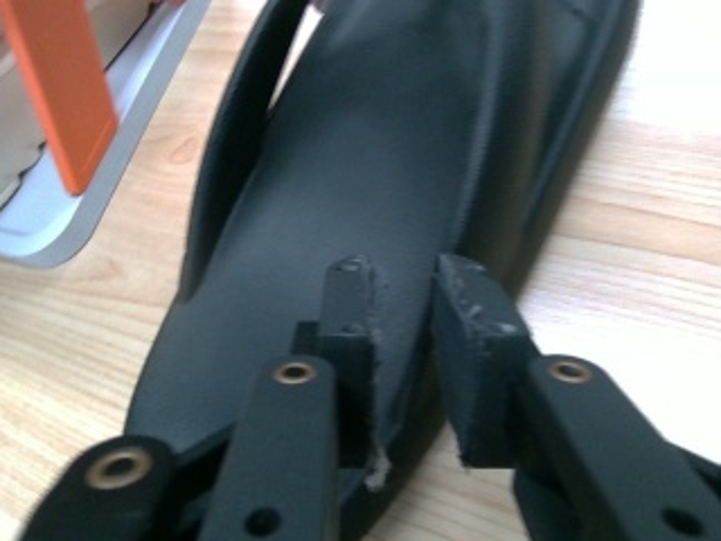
Looking at this photo, what's the depth of the surface at (580, 242) (centimeters)? Answer: 15.6 cm
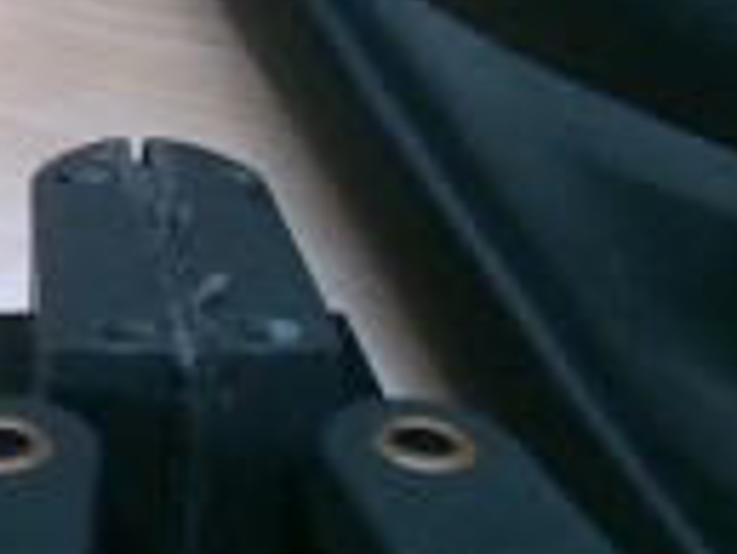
Looking at this photo, what's the depth of the surface at (25, 31) (centimeters)? Answer: 18.5 cm
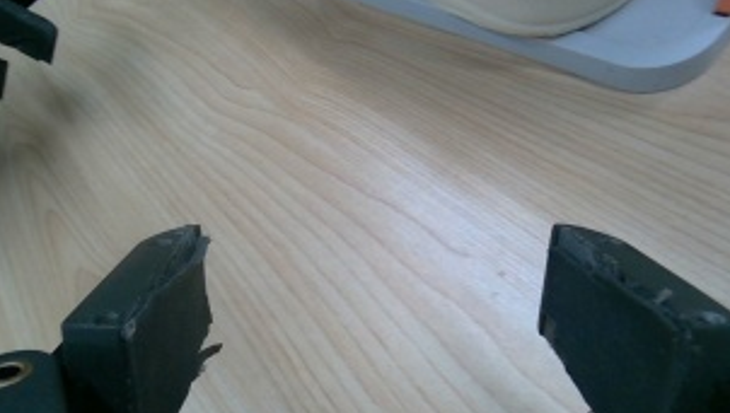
Looking at this photo, what's the depth of the surface at (148, 92) (centimeters)? Answer: 31.6 cm
